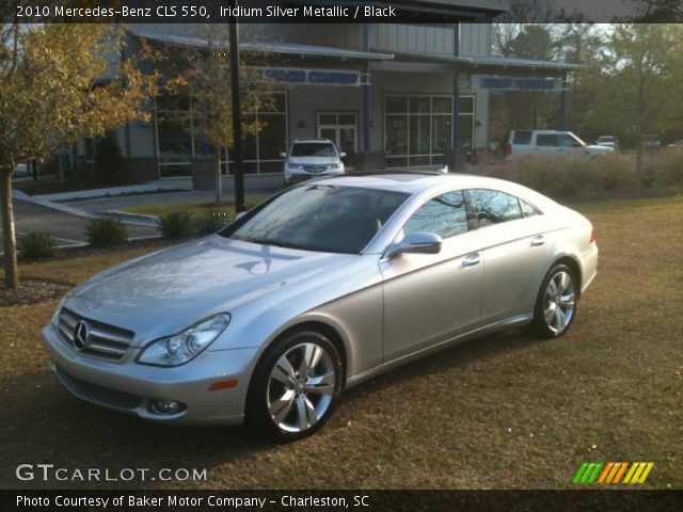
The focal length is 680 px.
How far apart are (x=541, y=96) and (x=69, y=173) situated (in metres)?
40.8

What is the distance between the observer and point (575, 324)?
21.1 feet

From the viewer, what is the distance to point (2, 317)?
656 cm

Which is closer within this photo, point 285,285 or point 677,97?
point 285,285

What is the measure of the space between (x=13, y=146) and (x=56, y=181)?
65.2ft

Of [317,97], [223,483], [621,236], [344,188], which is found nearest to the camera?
[223,483]

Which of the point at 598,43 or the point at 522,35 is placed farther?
the point at 522,35

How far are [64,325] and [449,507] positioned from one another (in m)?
2.55

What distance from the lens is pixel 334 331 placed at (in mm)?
4191

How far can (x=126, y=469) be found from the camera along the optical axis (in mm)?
3662

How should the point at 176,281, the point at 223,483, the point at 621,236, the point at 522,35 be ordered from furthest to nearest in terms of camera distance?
the point at 522,35 > the point at 621,236 > the point at 176,281 > the point at 223,483

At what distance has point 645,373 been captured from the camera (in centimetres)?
511

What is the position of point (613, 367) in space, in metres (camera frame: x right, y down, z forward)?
(2.08, 0.85, 5.24)

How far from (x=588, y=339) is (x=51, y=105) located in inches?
228

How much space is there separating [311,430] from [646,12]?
1909 cm

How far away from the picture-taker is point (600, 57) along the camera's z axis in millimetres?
20438

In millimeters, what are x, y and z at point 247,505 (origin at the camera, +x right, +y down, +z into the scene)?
(-463, 1221, 3350)

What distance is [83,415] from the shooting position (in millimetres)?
4344

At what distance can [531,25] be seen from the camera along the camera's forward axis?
5694 cm

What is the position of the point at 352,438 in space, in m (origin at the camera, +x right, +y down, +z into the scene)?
(0.07, 1.08, 4.04)

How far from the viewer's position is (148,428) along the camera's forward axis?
4156 mm

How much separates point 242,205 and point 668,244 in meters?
6.44
